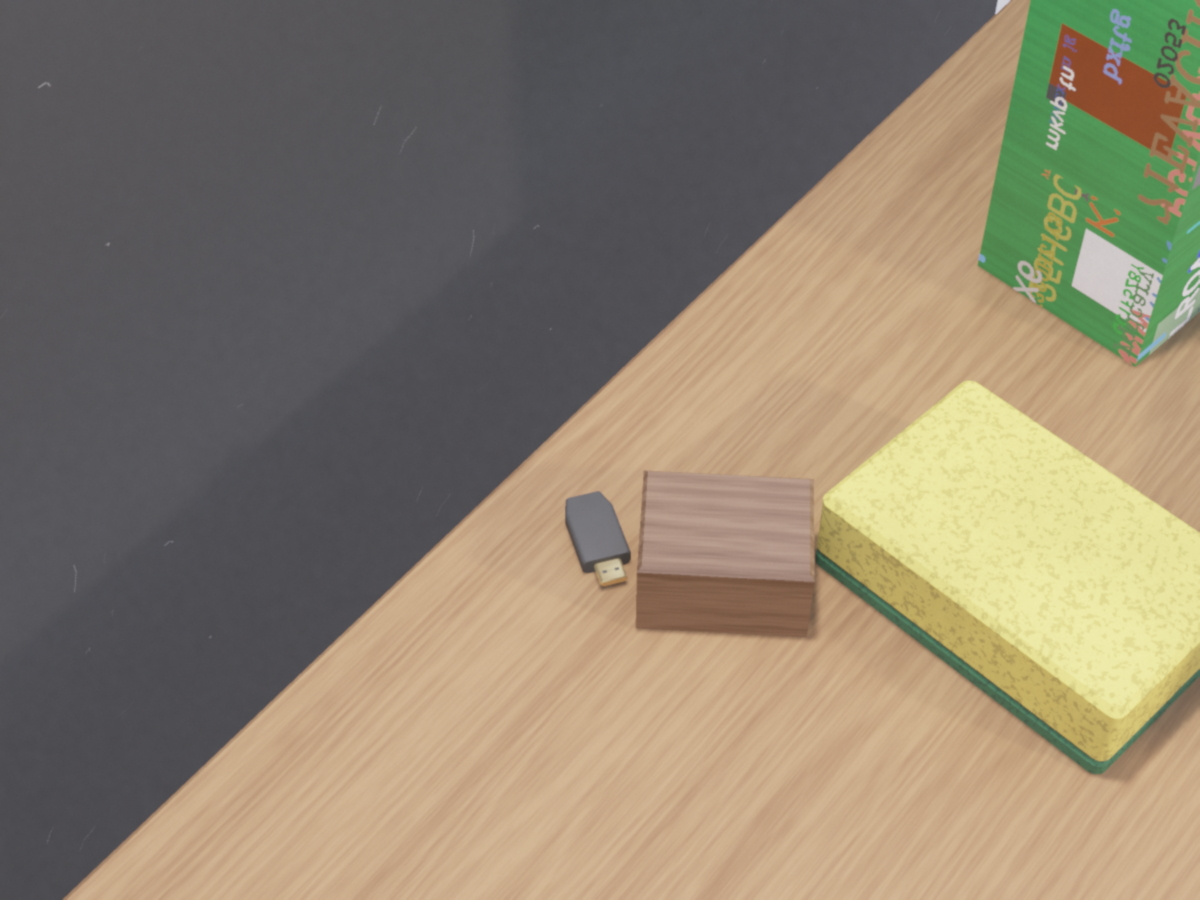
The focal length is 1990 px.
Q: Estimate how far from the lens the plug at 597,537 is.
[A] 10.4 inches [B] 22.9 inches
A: [B] 22.9 inches
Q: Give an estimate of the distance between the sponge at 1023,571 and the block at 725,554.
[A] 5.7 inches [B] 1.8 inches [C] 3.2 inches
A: [C] 3.2 inches
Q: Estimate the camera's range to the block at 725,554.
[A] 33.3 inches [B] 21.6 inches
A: [B] 21.6 inches
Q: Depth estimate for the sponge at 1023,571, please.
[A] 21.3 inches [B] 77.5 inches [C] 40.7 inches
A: [A] 21.3 inches
